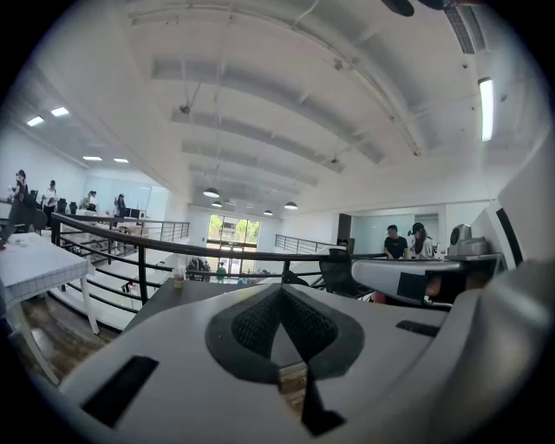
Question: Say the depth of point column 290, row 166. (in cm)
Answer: 514.7 cm

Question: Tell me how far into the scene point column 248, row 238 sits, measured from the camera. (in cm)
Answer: 751.1 cm

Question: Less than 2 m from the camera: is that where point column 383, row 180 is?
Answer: no

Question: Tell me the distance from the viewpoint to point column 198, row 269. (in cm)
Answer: 656.1 cm

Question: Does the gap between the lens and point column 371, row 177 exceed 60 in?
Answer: yes

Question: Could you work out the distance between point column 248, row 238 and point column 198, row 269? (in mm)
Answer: 3468 mm

